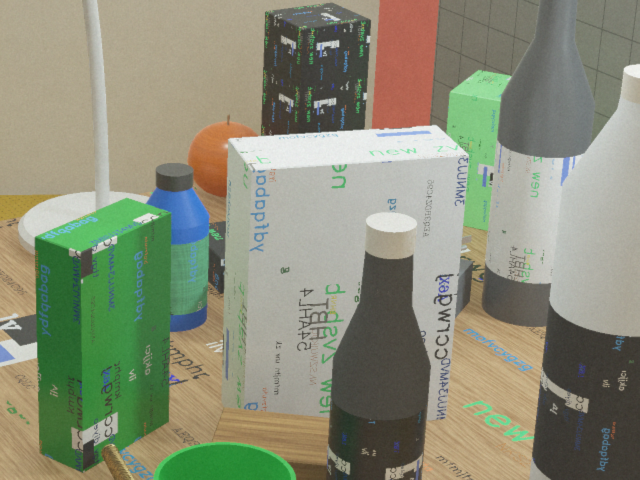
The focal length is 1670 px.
A straight line from pixel (412,115) to the bottle at (381,366) would be 1714 mm long.
Relative to the camera, pixel (552,474) sits at a depth of 1084 mm.
Between pixel (412,115) and the box at (103,331), the greater distance from the camera belongs to pixel (412,115).
Pixel (420,322) appears at a camera distance of 1193 mm.
